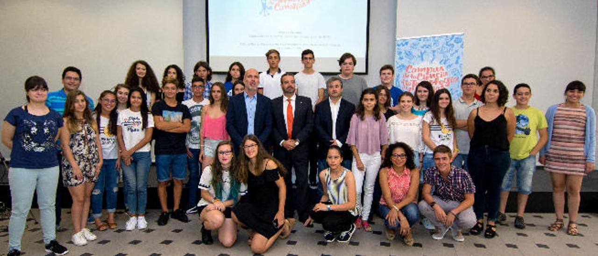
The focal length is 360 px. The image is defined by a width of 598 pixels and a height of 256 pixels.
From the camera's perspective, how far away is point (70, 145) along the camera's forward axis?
3.09 metres

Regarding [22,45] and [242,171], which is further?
[22,45]

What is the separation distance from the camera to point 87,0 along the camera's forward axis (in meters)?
5.88

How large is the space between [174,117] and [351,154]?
1830 millimetres

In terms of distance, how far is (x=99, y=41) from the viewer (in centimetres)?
591

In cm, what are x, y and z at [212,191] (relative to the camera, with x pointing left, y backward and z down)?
(77, -321, 57)

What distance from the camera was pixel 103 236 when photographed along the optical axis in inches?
129

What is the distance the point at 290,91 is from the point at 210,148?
3.30 ft

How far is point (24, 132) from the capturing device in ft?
8.71

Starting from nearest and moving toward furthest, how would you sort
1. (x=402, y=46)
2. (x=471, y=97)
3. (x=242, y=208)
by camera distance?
(x=242, y=208), (x=471, y=97), (x=402, y=46)

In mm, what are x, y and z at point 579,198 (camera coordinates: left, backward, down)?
(-2725, -3502, 684)

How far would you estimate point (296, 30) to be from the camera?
5898 mm

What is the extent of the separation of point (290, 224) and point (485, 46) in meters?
4.46

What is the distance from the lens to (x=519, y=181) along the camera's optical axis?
3631 millimetres

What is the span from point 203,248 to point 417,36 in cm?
451

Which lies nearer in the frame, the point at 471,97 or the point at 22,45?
the point at 471,97

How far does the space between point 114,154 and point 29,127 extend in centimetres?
81

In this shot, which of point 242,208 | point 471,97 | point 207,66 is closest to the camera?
point 242,208

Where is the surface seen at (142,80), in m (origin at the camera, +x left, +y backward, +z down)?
(1.77, -4.08, -0.54)

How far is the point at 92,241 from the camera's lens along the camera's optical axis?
125 inches

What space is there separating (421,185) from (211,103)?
2.54m

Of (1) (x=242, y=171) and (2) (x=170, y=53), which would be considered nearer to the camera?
(1) (x=242, y=171)

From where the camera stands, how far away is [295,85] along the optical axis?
3840 millimetres
